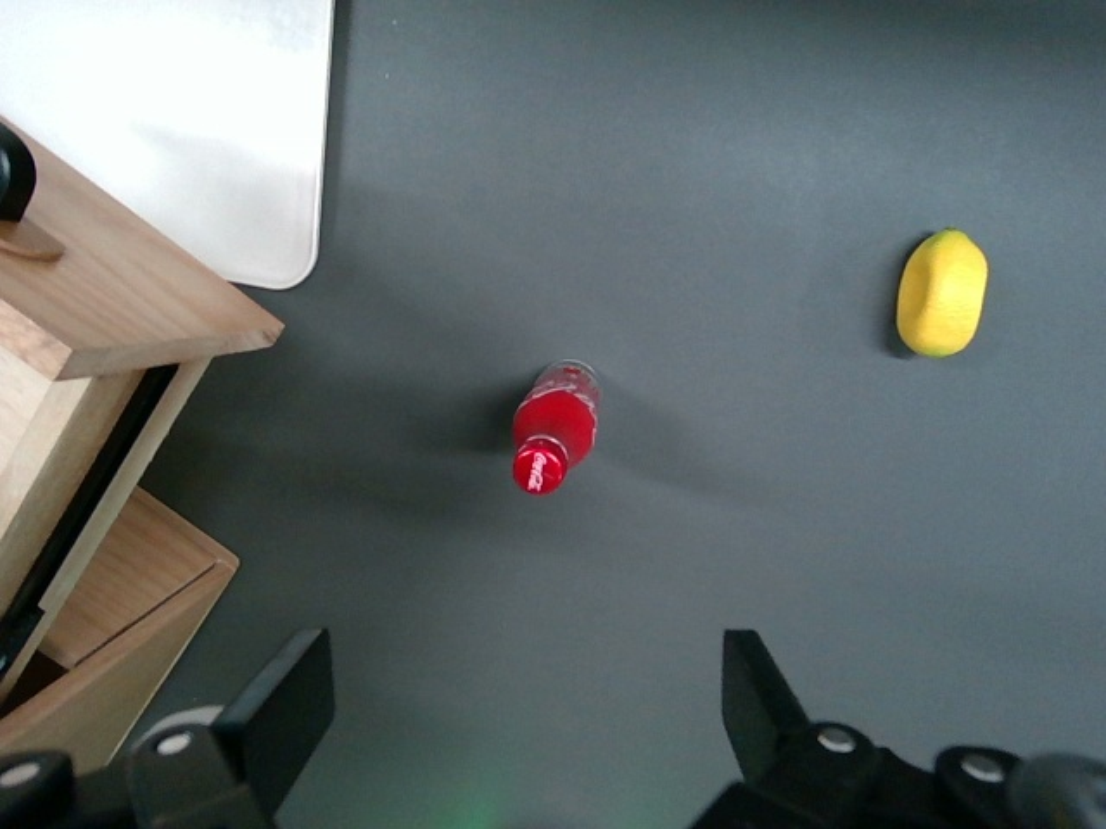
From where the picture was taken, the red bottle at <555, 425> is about 384 millimeters away.
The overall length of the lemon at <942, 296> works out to 87 millimeters.
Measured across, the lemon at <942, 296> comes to 58 millimeters.
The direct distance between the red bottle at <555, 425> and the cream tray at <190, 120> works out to 381 millimeters.
